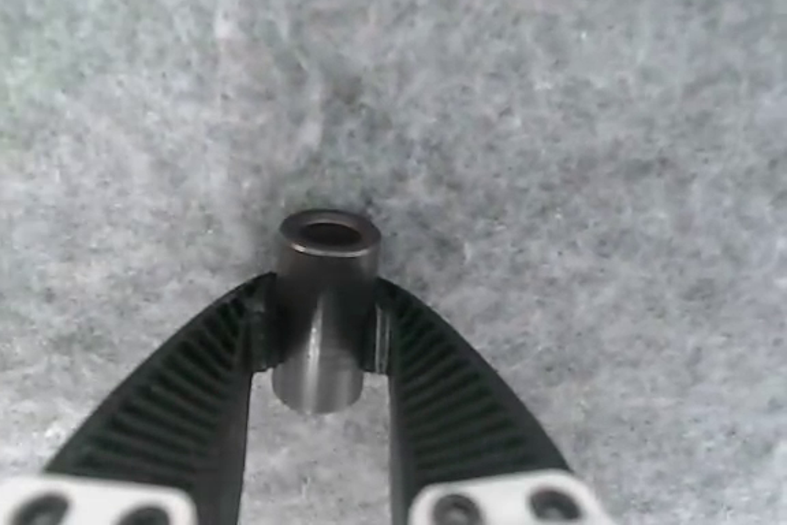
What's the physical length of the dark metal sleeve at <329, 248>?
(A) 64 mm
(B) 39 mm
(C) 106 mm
B
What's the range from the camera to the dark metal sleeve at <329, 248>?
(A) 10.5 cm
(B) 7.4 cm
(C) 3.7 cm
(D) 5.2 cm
A
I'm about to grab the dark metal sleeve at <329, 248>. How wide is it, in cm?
1.8 cm
